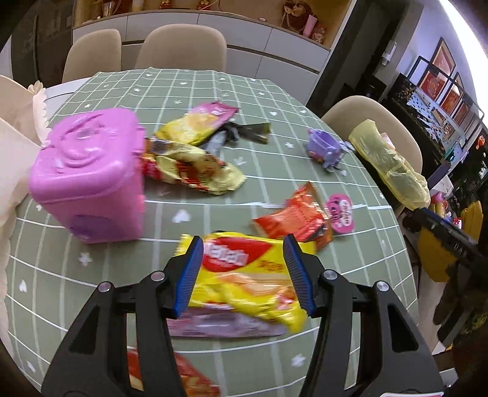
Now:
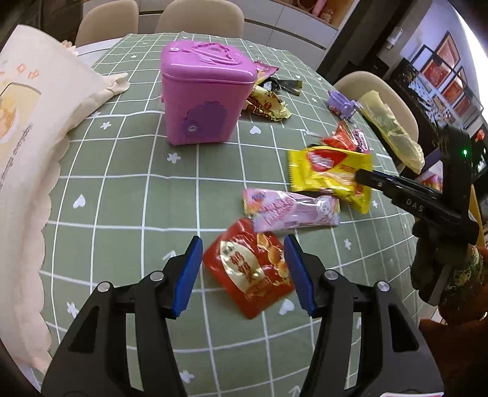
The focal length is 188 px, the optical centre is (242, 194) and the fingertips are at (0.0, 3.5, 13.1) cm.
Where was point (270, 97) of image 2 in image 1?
[209, 162]
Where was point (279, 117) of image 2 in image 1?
[222, 189]
